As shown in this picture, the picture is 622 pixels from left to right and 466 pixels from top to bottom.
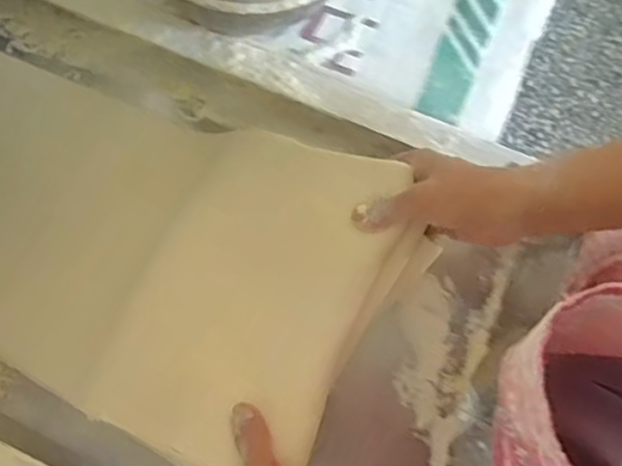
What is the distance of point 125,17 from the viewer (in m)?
0.567

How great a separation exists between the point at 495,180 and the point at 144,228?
0.862 feet

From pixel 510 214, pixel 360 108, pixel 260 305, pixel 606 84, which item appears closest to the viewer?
pixel 510 214

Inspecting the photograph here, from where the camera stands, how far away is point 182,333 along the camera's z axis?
18.39 inches

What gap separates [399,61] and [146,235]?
0.955 feet

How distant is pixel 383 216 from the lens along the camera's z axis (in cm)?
46.8

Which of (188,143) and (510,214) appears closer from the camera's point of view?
(510,214)

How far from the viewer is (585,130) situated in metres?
1.271

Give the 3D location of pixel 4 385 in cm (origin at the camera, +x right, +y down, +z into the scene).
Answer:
(-28.1, 14.1, 52.9)

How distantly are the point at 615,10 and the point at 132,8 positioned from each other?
1129 mm

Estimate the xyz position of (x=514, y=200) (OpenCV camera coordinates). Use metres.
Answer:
(0.134, -0.022, 0.432)

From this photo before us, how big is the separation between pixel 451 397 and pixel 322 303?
0.167 metres

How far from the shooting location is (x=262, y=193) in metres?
0.487

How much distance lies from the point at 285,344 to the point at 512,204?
0.191m

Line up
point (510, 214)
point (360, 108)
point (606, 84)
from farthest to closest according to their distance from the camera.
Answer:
point (606, 84), point (360, 108), point (510, 214)

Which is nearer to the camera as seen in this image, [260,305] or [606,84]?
[260,305]

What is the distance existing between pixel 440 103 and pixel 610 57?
906 millimetres

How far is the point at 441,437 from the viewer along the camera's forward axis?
552mm

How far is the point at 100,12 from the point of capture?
567 mm

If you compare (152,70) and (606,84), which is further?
(606,84)

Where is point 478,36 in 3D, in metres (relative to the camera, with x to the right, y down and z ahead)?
(0.156, -0.186, 0.603)

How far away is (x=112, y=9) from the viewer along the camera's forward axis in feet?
1.867

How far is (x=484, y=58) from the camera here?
0.597 m
